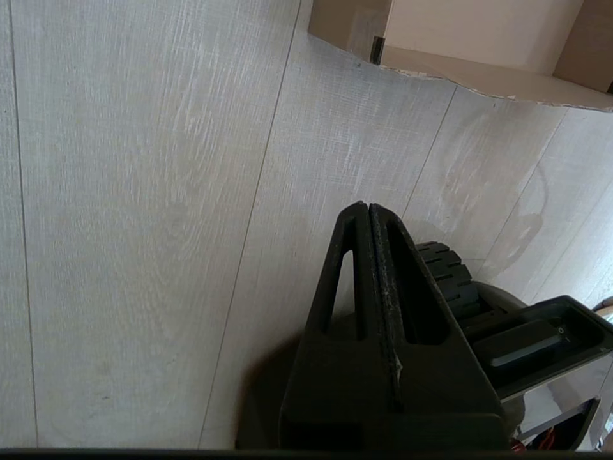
**Pick the farther one: the surface at (103, 251) or the surface at (188, 293).**
the surface at (188, 293)

**Estimate the true distance between the surface at (599, 362) and the surface at (164, 223).**
428 mm

**the surface at (50, 438) further from lens than the surface at (4, 285)**
yes

**Report the point-to-point distance between the surface at (83, 246) and the surface at (4, 285).**
71 mm

**What is the distance between the camera and the surface at (599, 362)?**
370 mm

**depth of the surface at (83, 246)**
371 mm

**How far is the surface at (164, 223) from where the picture was taken?**
387 mm

